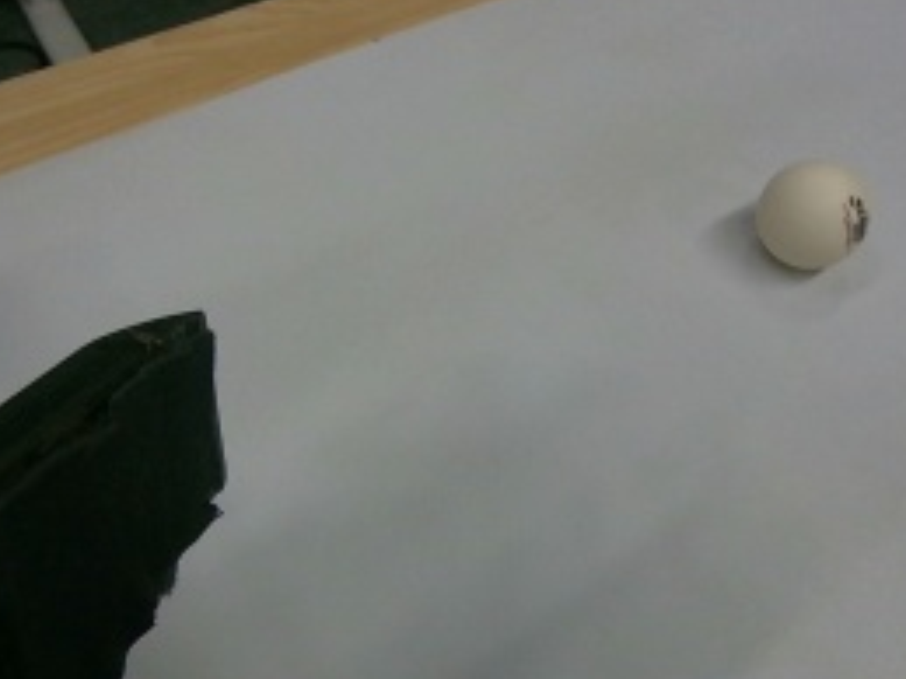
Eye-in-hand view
the white ping-pong ball real width: 38 mm.
the white ping-pong ball camera range: 266 mm.
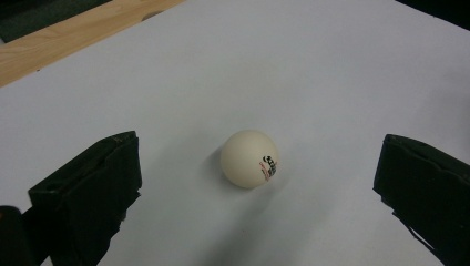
the cream ping-pong ball real width: 38 mm.
the cream ping-pong ball camera range: 152 mm.
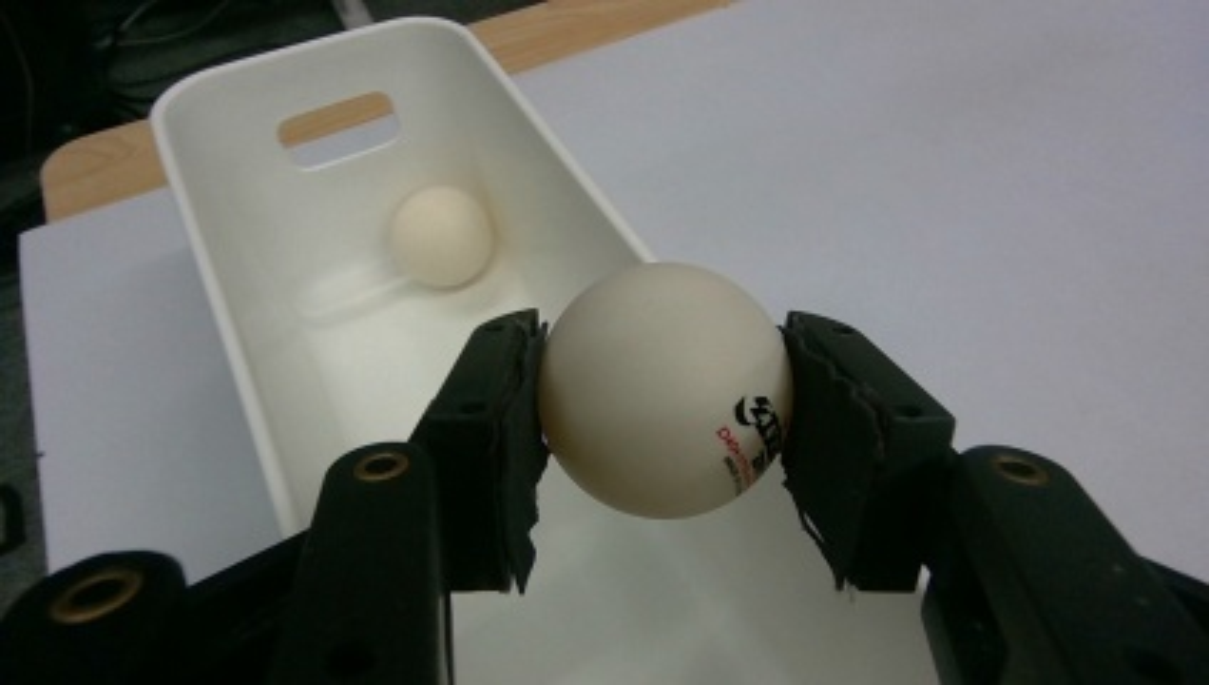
the white ping-pong ball seen at <443, 235> camera range: 238 mm.
